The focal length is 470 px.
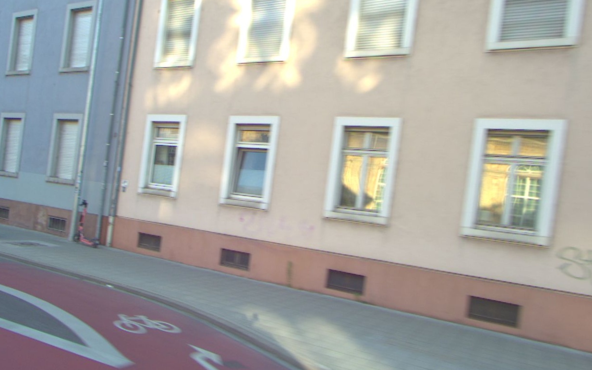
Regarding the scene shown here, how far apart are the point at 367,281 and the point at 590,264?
3.78 meters

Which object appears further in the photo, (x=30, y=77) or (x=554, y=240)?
(x=30, y=77)

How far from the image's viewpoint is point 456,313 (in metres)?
9.11

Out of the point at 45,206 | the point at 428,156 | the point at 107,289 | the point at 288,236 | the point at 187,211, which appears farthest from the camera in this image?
the point at 45,206

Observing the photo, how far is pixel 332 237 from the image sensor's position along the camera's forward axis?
34.2 feet

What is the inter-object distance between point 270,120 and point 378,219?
3421 millimetres

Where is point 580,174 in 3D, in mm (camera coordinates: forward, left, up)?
(8678, -4787, 145)

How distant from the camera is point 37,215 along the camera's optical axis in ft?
47.8

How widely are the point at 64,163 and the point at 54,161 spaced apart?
1.35 feet

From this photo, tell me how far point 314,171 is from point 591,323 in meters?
5.70

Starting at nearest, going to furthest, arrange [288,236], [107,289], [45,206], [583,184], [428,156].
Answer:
[107,289], [583,184], [428,156], [288,236], [45,206]

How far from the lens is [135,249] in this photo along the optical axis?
12727 millimetres

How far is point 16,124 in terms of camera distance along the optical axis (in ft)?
51.8

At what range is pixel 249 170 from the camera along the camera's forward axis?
11851mm

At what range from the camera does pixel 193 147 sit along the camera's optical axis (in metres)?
12.2

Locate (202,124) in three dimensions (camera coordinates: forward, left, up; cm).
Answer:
(1223, 245, 152)

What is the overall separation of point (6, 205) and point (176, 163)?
24.2 ft

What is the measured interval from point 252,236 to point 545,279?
597cm

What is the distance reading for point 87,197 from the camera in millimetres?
13732

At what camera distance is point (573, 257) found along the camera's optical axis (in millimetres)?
8550

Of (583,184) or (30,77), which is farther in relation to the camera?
(30,77)

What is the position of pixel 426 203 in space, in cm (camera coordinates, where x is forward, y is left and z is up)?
(967, -252, -38)

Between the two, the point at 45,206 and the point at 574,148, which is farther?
the point at 45,206
